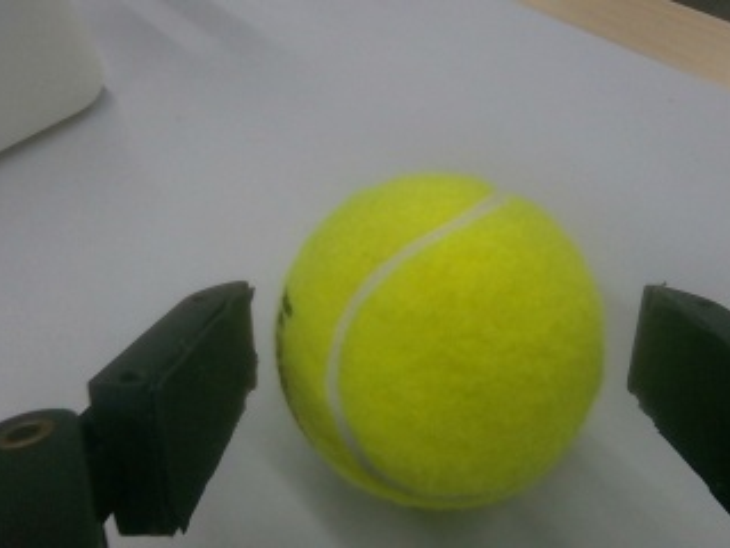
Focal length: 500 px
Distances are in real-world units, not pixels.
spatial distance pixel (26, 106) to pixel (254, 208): 94 mm
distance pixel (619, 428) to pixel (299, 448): 84 mm
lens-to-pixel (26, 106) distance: 188 mm
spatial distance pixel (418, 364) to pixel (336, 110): 152 mm
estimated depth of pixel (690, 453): 80 mm
